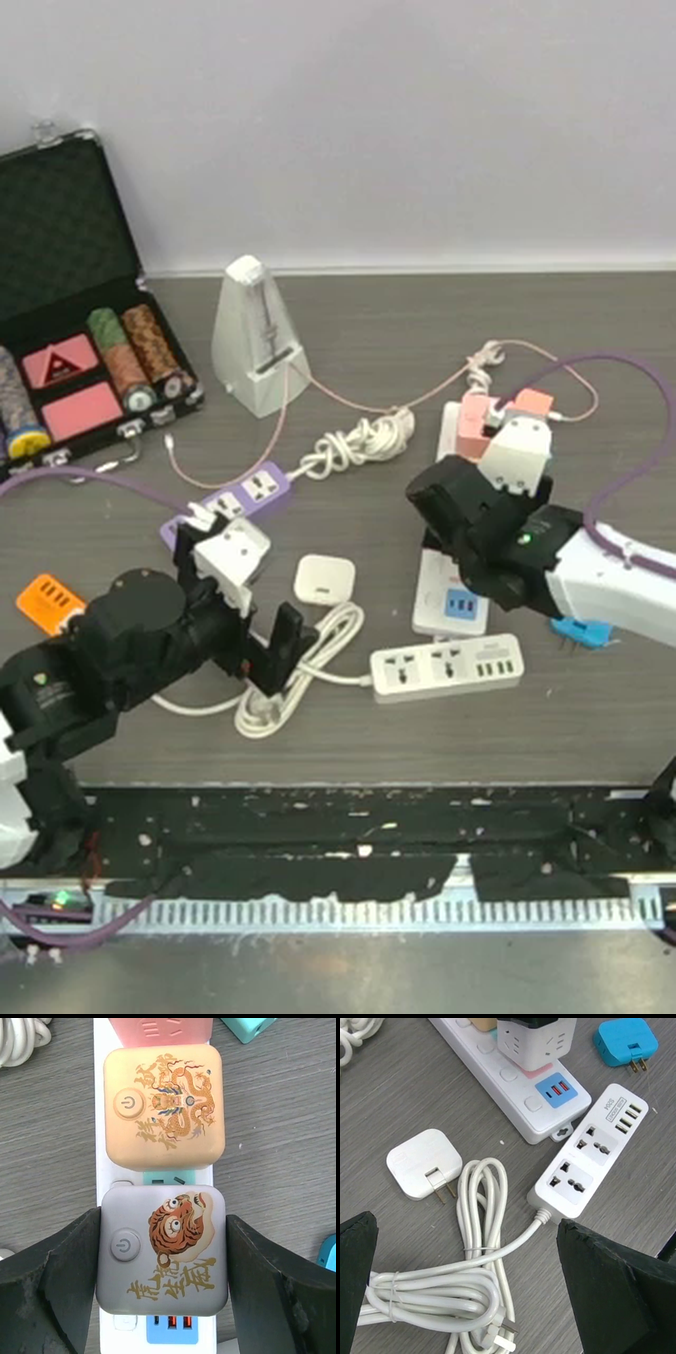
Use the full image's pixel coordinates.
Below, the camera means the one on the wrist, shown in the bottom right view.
Input: The short white power strip at (588, 1152): how wide?
Output: 4.9 cm.
